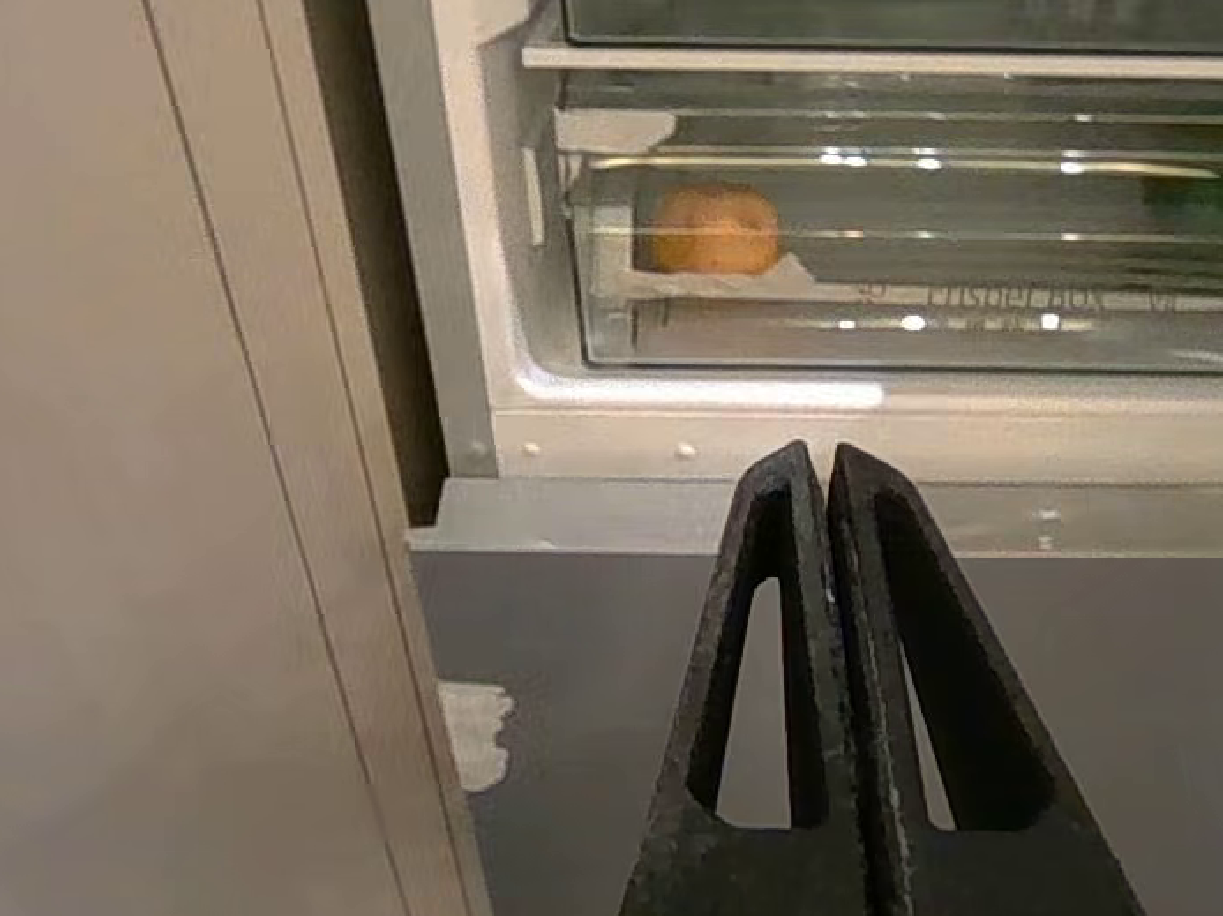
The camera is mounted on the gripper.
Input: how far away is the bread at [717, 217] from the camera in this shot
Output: approx. 57.3 cm
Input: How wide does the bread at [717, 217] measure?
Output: approx. 6.4 cm
